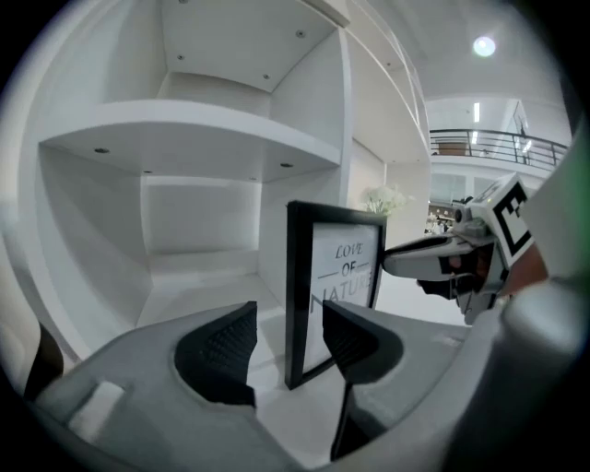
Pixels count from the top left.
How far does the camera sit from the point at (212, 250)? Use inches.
About 12.1 in from the camera.

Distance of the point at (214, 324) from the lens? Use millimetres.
Its depth is about 57 mm.

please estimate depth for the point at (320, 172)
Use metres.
0.159 m.

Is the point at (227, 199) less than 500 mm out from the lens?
yes

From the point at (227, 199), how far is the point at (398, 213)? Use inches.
Just about 31.0 in.

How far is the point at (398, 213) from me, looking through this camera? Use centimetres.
Close to 63.1 cm.

